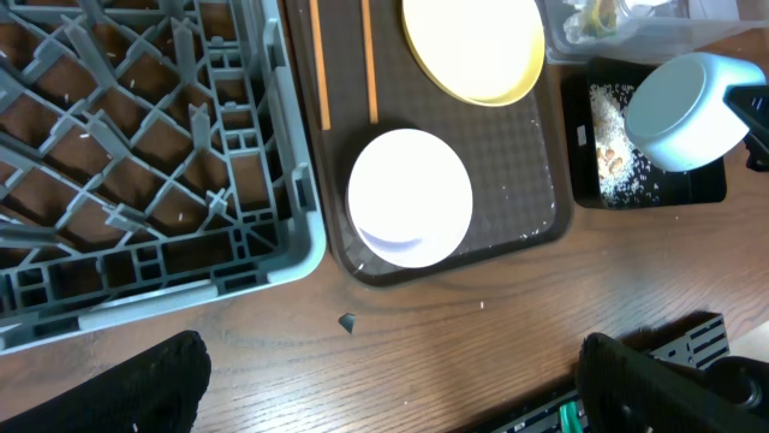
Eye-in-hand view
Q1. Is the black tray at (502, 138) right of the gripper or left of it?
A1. right

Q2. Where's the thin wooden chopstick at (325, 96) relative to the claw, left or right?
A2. left

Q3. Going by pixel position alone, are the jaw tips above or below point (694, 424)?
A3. above

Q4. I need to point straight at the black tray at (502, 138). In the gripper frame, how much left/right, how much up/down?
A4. 13.1 cm right; 4.3 cm down

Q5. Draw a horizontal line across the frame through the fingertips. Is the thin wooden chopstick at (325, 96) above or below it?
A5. above

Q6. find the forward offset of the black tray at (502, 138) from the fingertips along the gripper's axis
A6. 36.5 cm

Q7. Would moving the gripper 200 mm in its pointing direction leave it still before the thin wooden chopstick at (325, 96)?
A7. yes

